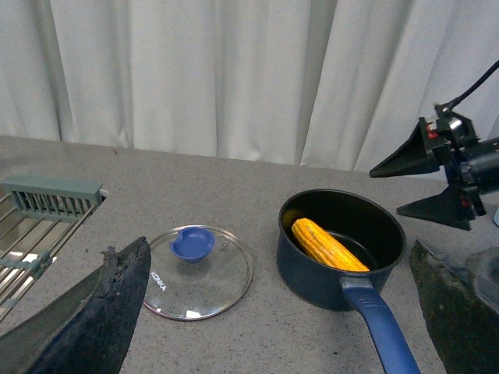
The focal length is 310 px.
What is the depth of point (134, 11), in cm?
58.5
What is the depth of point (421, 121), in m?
0.353
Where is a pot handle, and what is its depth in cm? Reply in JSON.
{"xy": [362, 298], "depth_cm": 31.8}
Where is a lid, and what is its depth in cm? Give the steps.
Position in the image: (185, 290)
Endpoints: (195, 320), (204, 226)
Apparent size = √((204 - 195)² + (320 - 226)²) = 94 px
Real size ≈ 12.3 cm
Depth = focal length · real size / apparent size = 310 · 12.3 / 94 = 40.6 cm
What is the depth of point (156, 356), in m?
0.340
